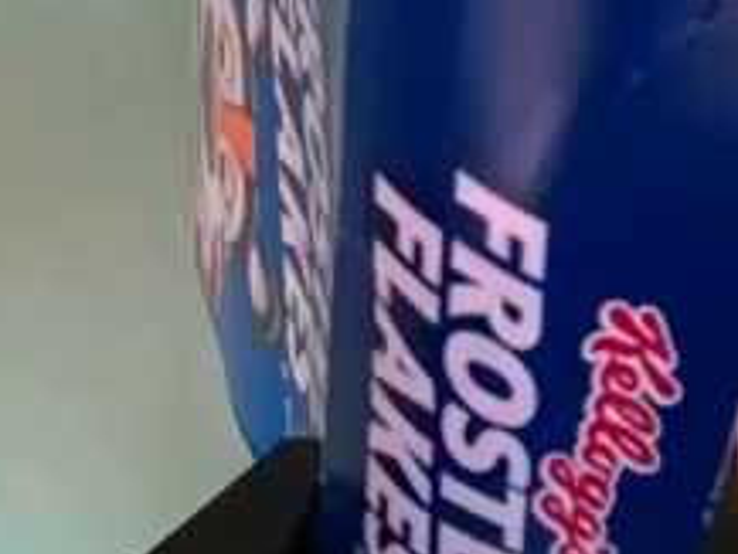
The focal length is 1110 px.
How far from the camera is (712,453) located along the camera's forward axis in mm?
67

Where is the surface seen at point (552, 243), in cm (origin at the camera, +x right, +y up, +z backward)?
(1.0, 0.2, -6.1)

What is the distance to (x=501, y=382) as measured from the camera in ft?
0.213

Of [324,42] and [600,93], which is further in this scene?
[324,42]

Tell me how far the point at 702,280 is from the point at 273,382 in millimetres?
64

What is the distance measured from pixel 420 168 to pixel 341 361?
0.017 metres

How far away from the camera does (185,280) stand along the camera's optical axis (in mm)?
237

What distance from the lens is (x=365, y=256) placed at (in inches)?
2.67

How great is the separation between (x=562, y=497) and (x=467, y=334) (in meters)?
0.012

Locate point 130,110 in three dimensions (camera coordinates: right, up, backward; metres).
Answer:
(-0.048, 0.034, -0.224)

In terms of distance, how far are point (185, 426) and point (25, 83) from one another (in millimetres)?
81

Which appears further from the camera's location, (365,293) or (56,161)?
(56,161)

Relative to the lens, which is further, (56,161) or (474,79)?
(56,161)

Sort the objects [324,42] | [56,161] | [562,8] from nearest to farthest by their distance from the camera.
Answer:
[562,8] < [324,42] < [56,161]

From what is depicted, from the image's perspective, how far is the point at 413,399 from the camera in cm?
6.8

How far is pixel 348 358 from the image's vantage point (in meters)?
0.072

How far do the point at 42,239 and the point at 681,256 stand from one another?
186mm

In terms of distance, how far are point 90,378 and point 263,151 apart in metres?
0.137

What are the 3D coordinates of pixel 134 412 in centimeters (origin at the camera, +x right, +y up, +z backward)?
(-5.2, -3.0, -24.1)

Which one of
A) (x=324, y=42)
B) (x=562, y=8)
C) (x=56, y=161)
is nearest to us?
(x=562, y=8)

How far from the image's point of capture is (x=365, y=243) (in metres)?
0.068

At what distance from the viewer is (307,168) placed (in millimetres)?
99

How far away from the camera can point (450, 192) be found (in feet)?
0.202
